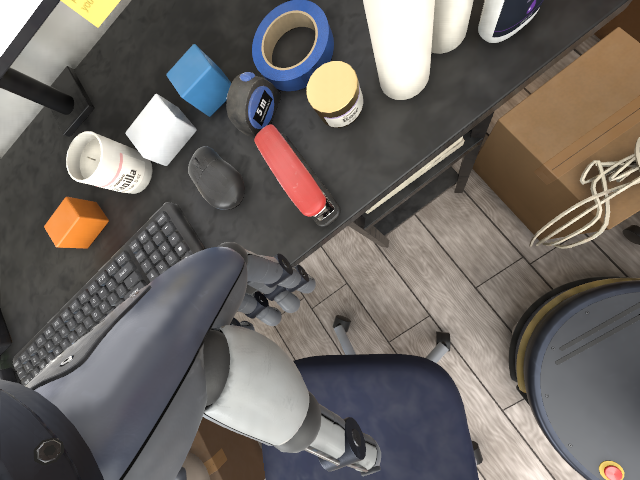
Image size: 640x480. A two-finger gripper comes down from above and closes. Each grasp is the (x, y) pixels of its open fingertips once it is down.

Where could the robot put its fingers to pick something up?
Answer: [[200, 199], [239, 156]]

